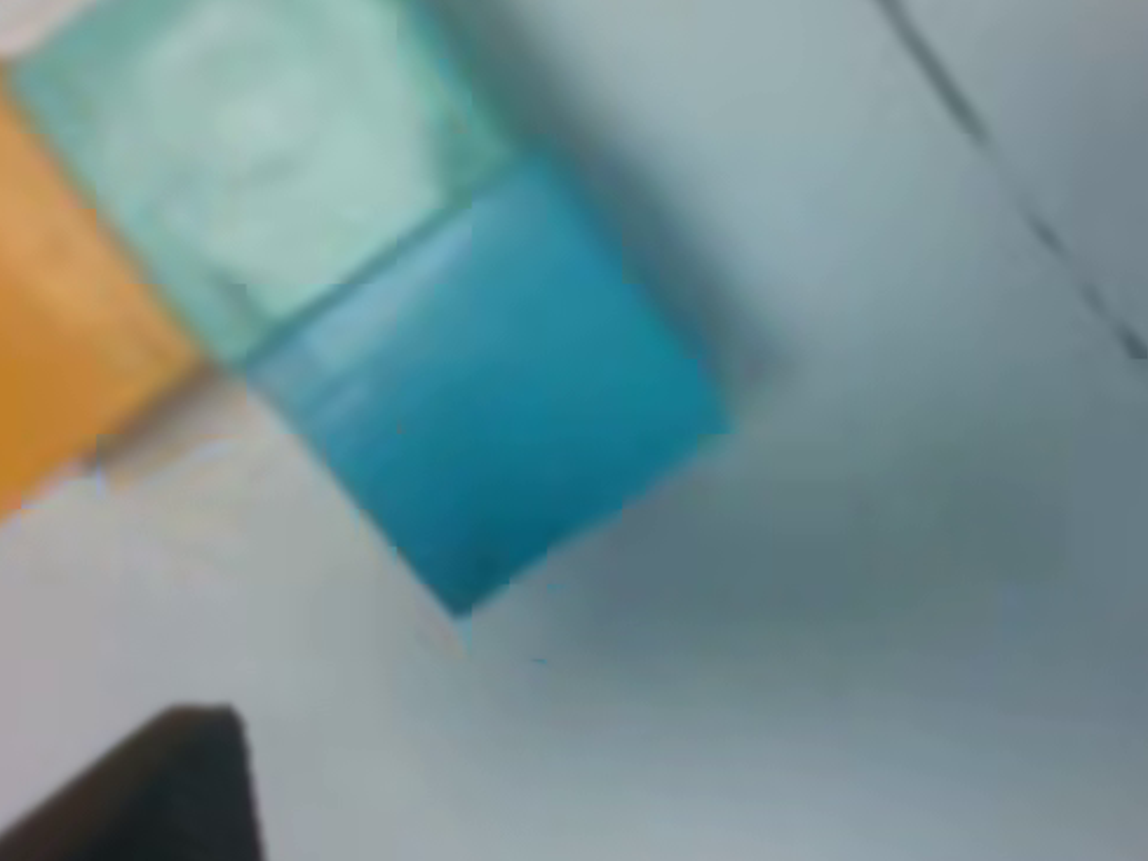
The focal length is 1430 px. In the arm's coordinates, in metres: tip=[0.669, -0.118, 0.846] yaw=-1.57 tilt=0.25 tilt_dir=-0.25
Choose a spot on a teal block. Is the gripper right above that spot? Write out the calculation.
Teal block: at (261, 104)
Where the gripper would land: (677, 565)
Gap right in the picture: about -0.045 m
Gap up in the picture: about 0.054 m
Picture right, in the arm's axes = (cos(yaw), sin(yaw)) = (cos(-1.57), sin(-1.57)) = (0.001, -1.000)
Picture up, in the arm's axes = (-sin(yaw), cos(yaw)) = (1.000, 0.001)
Move = gap right * picture right + gap up * picture up = -0.045 * (0.001, -1.000) + 0.054 * (1.000, 0.001) = (0.054, 0.045) m
New position = tip + move = (0.669, -0.118) + (0.054, 0.045) = (0.723, -0.073) m
Distance to move = sqrt(0.054^2 + 0.045^2) = 0.070 m
Lined up (within 0.02 m)? 0.070 >= 0.02, so no
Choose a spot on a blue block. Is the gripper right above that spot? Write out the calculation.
Blue block: at (491, 390)
Where the gripper would land: (677, 565)
Gap right in the picture: about -0.022 m
Gap up in the picture: about 0.024 m
Picture right, in the arm's axes = (cos(yaw), sin(yaw)) = (cos(-1.57), sin(-1.57)) = (0.001, -1.000)
Picture up, in the arm's axes = (-sin(yaw), cos(yaw)) = (1.000, 0.001)
Move = gap right * picture right + gap up * picture up = -0.022 * (0.001, -1.000) + 0.024 * (1.000, 0.001) = (0.024, 0.022) m
New position = tip + move = (0.669, -0.118) + (0.024, 0.022) = (0.693, -0.096) m
Distance to move = sqrt(0.024^2 + 0.022^2) = 0.033 m
Lined up (within 0.02 m)? 0.033 >= 0.02, so no
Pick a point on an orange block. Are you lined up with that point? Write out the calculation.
Orange block: at (64, 348)
Where the gripper would land: (677, 565)
Gap right in the picture: about -0.067 m
Gap up in the picture: about 0.028 m
Picture right, in the arm's axes = (cos(yaw), sin(yaw)) = (cos(-1.57), sin(-1.57)) = (0.001, -1.000)
Picture up, in the arm's axes = (-sin(yaw), cos(yaw)) = (1.000, 0.001)
Move = gap right * picture right + gap up * picture up = -0.067 * (0.001, -1.000) + 0.028 * (1.000, 0.001) = (0.028, 0.067) m
New position = tip + move = (0.669, -0.118) + (0.028, 0.067) = (0.697, -0.051) m
Distance to move = sqrt(0.028^2 + 0.067^2) = 0.073 m
Lined up (within 0.02 m)? 0.073 >= 0.02, so no
